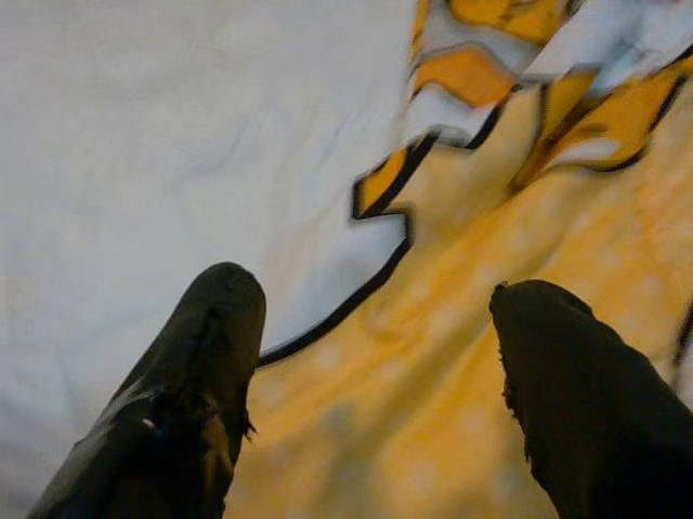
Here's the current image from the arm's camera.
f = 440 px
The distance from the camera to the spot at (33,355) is 24.9cm.
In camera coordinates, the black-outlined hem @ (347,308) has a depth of 19.8cm.
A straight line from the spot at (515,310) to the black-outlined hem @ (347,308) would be 11.0cm long.
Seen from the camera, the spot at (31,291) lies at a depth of 26.6cm.
